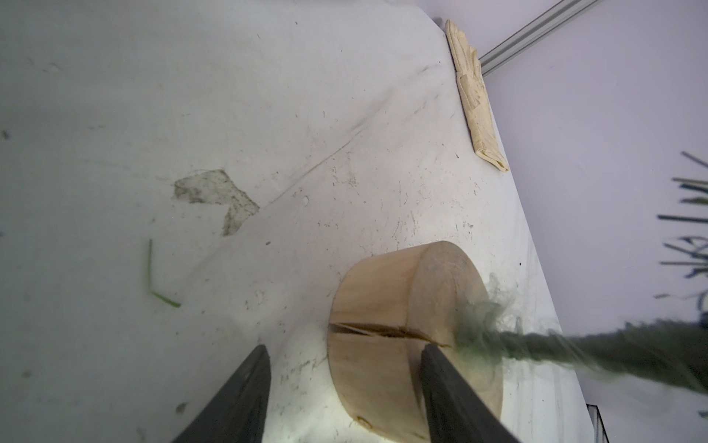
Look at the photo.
> How far is the point at (240, 411) to the point at (507, 110)? In inches, please. Answer in JSON.
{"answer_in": 27.8}
> Which is more close to camera, the point at (507, 110) or the point at (462, 189)? Answer in JSON.
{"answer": "point at (462, 189)"}
> Depth reading at the point at (257, 248)? In inches, please. Answer in JSON.
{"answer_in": 4.5}
> Measure the point at (257, 248) to the point at (195, 39), straight line. In inches, please. Answer in JSON.
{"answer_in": 3.9}
> Could you estimate how far the point at (313, 133) is from the camera? In inches, please. Answer in JSON.
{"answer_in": 6.2}
